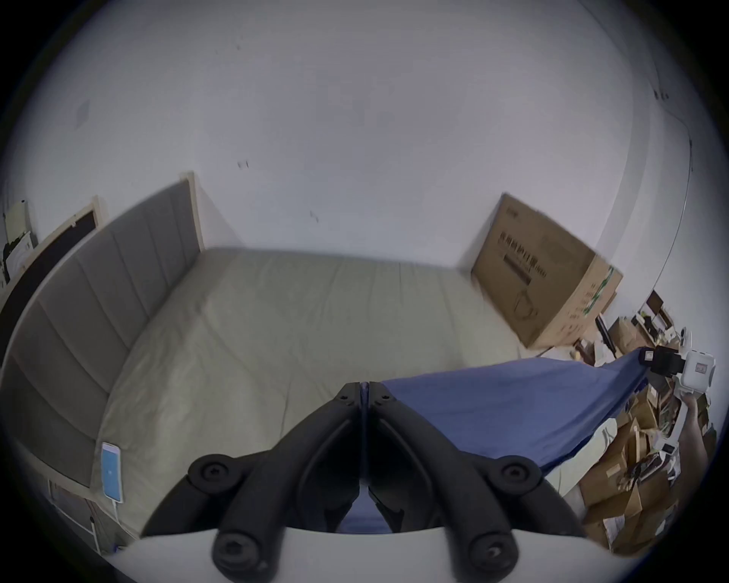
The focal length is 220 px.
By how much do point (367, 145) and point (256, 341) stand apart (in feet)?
2.713

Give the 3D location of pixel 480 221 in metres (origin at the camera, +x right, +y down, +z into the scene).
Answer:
(0.620, -0.381, 1.019)

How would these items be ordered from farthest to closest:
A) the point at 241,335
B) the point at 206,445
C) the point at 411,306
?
the point at 411,306
the point at 241,335
the point at 206,445

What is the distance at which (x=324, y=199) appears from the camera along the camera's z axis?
879 mm

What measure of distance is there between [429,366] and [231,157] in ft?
3.612

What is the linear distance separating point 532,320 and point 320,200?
3.447 ft

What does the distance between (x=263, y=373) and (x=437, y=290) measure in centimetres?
77.8

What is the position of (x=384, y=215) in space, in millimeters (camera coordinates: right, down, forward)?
(92, -358, 957)

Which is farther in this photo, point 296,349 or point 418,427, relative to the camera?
point 296,349

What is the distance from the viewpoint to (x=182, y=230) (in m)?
0.677

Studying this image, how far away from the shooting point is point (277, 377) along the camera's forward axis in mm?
493

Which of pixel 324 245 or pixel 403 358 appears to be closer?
pixel 403 358

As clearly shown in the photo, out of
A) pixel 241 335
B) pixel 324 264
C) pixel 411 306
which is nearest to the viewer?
pixel 241 335

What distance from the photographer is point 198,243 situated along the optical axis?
0.830 metres

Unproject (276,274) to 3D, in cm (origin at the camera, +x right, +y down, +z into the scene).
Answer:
(-35.6, -7.0, 82.0)

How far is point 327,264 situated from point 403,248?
40.0 cm

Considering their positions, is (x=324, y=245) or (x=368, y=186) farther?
(x=324, y=245)

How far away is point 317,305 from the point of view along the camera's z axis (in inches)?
28.63

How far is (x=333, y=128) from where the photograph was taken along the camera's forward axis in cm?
68.6

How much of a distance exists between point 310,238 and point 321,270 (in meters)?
0.197

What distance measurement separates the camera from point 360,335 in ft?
2.163

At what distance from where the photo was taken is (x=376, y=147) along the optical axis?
757 millimetres

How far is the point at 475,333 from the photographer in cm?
76.5
